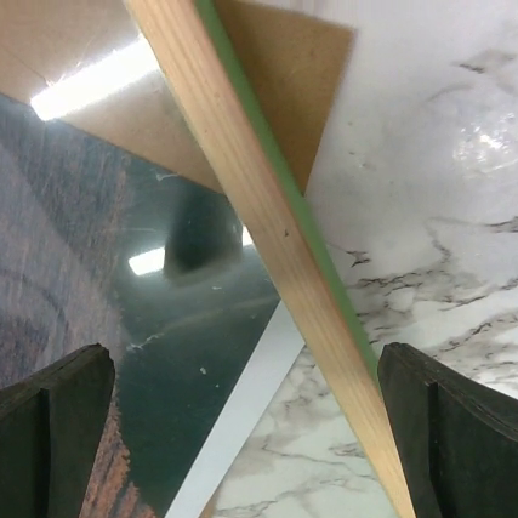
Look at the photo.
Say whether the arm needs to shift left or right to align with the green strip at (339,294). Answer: right
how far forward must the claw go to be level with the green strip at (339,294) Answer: 2.1 centimetres
